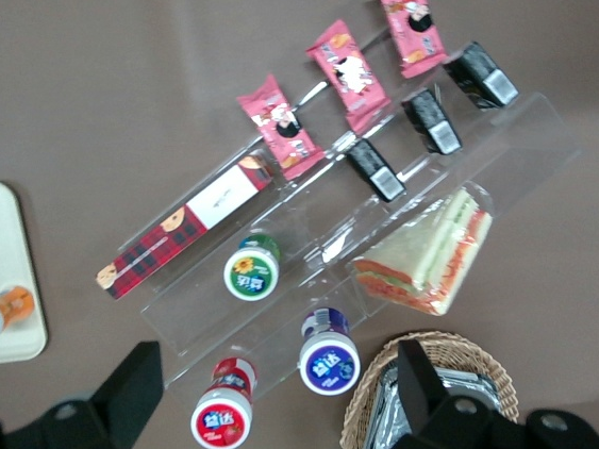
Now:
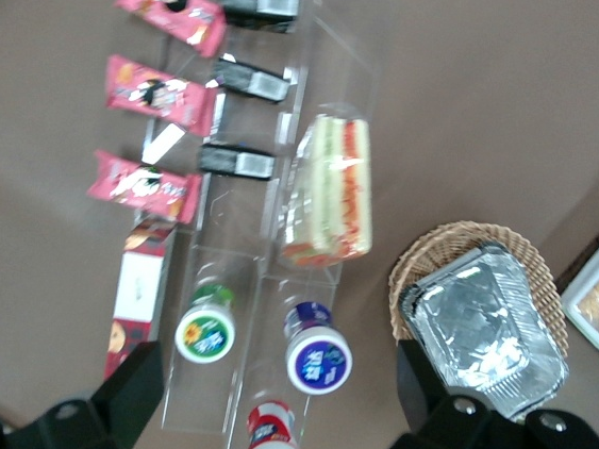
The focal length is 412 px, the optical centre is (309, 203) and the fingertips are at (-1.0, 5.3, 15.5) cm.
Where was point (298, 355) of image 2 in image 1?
[321, 348]
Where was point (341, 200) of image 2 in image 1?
[447, 263]
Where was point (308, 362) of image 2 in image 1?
[323, 358]
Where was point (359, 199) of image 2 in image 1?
[458, 272]
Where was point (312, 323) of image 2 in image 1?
[342, 332]
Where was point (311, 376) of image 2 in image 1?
[317, 370]
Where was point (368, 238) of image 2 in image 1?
[447, 306]
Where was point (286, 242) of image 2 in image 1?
[368, 257]
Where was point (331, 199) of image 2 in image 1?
[441, 256]
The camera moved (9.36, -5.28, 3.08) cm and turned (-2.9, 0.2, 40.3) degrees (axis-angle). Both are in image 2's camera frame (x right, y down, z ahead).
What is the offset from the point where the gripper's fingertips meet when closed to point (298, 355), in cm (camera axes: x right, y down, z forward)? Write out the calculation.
In image 1: (321, 348)
Lens distortion: small
With the camera's turn undone = (321, 348) rotated by (2.9, -0.2, -40.3) degrees = (402, 286)
Parallax in x = 402 - 298 = 104 px
Pixels from centre = 402 - 309 = 93 px
Depth = (focal length × move right - pixels from centre × move ahead) / parallax = (412 × 9.36 - 93 × 3.08) / 104 = (3856.32 - 286.44) / 104 = 3569.88 / 104 = 34.3 cm
Right of the camera = (x - centre x) × depth / focal length = (298 - 309) × 34.3 / 412 = -0.9 cm
Down from the camera = (y - centre y) × depth / focal length = (355 - 203) × 34.3 / 412 = 12.7 cm
Offset = (right, down, depth) - fingertips = (-0.9, 12.7, 34.3) - (-1.0, 5.3, 15.5) = (0.1, 7.4, 18.8) cm
Between the fingers? no
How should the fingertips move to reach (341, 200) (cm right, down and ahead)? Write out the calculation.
In image 1: (447, 263)
Lens distortion: small
With the camera's turn undone = (447, 263) rotated by (2.9, -0.2, -40.3) degrees = (445, 141)
Parallax in x = 445 - 341 = 104 px
Pixels from centre = 445 - 309 = 136 px
Depth = (focal length × move right - pixels from centre × move ahead) / parallax = (412 × 9.36 - 136 × 3.08) / 104 = (3856.32 - 418.88) / 104 = 3437.44 / 104 = 33.1 cm
Right of the camera = (x - centre x) × depth / focal length = (341 - 309) × 33.1 / 412 = 2.6 cm
Down from the camera = (y - centre y) × depth / focal length = (200 - 203) × 33.1 / 412 = -0.2 cm
Offset = (right, down, depth) - fingertips = (2.6, -0.2, 33.1) - (-1.0, 5.3, 15.5) = (3.6, -5.5, 17.6) cm
Between the fingers? no
